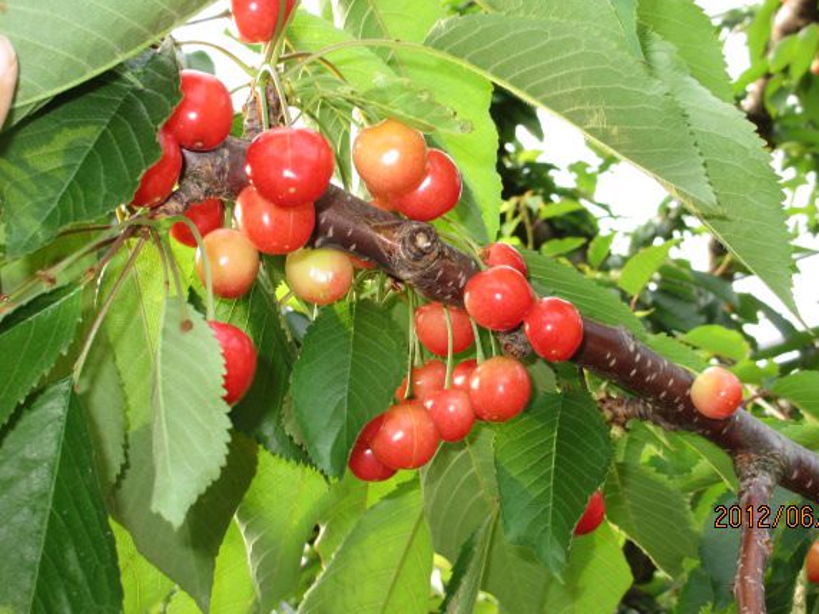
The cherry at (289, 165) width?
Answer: about 22 mm
